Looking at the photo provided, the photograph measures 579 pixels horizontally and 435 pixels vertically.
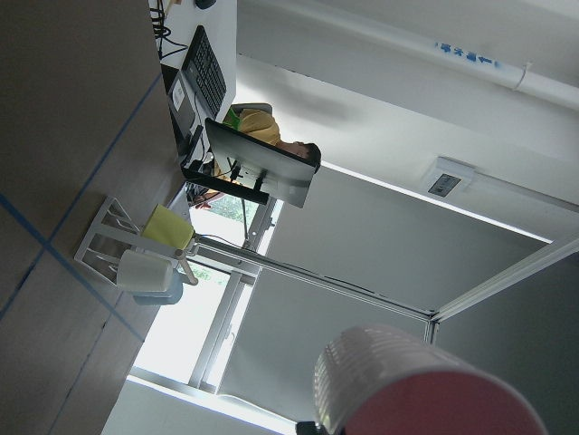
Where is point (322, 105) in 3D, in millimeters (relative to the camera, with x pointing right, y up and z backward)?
(198, 696, -2565)

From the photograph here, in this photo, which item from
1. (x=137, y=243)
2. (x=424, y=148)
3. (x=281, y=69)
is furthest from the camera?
(x=424, y=148)

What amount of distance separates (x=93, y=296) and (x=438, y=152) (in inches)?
89.65

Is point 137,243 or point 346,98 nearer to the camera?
point 137,243

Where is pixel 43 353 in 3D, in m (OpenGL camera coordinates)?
(-0.436, -0.237, -0.743)

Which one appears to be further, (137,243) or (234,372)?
(234,372)

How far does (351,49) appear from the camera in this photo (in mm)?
2482

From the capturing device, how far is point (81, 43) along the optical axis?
1.861 feet

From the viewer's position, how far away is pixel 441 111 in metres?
2.390

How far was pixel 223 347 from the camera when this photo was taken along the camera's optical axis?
2750 mm

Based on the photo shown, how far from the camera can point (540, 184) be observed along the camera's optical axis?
8.519 feet

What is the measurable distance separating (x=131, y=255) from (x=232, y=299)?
84.87 inches

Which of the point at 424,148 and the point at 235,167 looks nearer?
the point at 235,167

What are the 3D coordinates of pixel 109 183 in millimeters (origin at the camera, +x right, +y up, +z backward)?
(-332, 67, -772)

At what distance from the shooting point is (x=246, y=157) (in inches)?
47.49

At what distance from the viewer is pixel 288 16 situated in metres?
2.484

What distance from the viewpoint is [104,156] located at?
0.726m

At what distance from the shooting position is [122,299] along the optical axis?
103.6 centimetres

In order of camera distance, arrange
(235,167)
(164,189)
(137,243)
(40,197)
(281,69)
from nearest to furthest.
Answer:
(40,197) → (137,243) → (164,189) → (235,167) → (281,69)

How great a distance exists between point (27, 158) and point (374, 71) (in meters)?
2.224

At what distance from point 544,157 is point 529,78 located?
0.458 metres

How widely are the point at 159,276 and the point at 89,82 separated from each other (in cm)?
33.4

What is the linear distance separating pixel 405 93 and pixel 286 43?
2.466 feet
